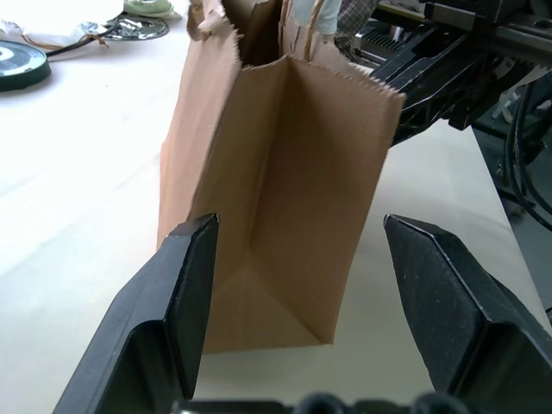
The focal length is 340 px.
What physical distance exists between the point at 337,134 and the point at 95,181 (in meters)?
0.192

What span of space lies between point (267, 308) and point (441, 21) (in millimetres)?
147

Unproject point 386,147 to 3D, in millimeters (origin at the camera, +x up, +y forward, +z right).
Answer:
(18, 104, 34)

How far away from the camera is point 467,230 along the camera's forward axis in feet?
0.954

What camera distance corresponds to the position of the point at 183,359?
0.065 metres

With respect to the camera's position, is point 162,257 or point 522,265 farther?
point 522,265

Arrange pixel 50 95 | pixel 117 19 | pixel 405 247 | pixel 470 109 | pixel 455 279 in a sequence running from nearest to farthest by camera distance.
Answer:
pixel 455 279
pixel 405 247
pixel 470 109
pixel 50 95
pixel 117 19

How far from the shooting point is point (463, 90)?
141 mm

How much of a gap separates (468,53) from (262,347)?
0.507 ft

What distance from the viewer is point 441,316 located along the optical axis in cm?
7.1

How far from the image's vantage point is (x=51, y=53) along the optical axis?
40.1cm

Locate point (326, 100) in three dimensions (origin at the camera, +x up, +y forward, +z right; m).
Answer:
(0.034, 0.109, 0.016)

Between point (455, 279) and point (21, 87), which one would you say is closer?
point (455, 279)

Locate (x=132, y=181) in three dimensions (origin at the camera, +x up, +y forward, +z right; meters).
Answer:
(0.018, 0.244, -0.103)

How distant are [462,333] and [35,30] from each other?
0.540 meters

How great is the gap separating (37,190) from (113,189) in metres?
0.045

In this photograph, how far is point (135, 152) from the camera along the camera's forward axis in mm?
274

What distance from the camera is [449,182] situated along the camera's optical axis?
0.354 meters

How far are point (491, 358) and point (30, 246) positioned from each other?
0.697ft

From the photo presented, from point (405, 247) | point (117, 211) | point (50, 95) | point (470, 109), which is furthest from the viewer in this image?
point (50, 95)

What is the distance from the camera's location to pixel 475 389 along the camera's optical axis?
0.211 feet

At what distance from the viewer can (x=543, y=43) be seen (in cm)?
11.7

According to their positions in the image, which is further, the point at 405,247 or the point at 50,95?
the point at 50,95
